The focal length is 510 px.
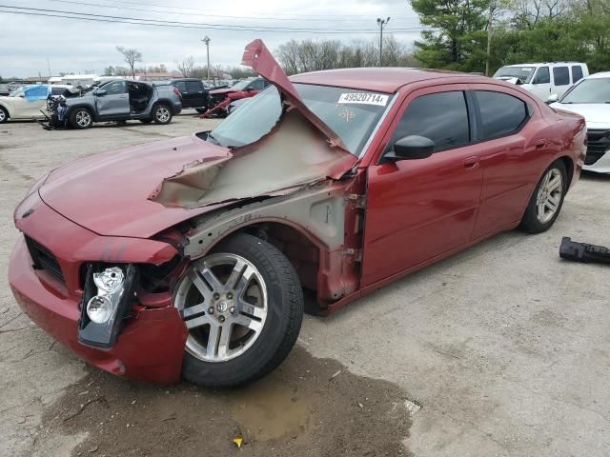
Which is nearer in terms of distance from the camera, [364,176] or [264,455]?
[264,455]

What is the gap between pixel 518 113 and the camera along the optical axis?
14.9ft

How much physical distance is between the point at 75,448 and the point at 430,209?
2.60 metres

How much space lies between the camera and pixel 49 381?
9.07ft

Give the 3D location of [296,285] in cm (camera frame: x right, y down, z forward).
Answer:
(-4, 29, 261)

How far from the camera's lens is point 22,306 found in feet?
9.25

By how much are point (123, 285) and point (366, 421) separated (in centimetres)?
133

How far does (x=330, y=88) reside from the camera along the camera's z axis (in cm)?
378

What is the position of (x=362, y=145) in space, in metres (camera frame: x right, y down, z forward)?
(0.37, -0.54, 3.28)

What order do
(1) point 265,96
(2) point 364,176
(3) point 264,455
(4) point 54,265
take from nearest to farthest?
1. (3) point 264,455
2. (4) point 54,265
3. (2) point 364,176
4. (1) point 265,96

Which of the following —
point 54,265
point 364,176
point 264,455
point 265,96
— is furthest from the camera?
point 265,96

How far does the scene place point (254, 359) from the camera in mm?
2498

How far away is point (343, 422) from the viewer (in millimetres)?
2459

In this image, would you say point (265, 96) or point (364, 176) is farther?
point (265, 96)

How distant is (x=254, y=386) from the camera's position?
2703 mm

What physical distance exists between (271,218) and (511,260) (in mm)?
2700

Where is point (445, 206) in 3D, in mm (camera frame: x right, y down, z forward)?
(1037, -165, 3750)

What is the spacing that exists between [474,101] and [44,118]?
19.0 m

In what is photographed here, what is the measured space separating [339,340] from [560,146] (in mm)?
3228

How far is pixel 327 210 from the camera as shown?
9.97ft

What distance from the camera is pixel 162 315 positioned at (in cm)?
237

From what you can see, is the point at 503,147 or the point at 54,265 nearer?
the point at 54,265

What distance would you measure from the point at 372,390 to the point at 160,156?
204cm
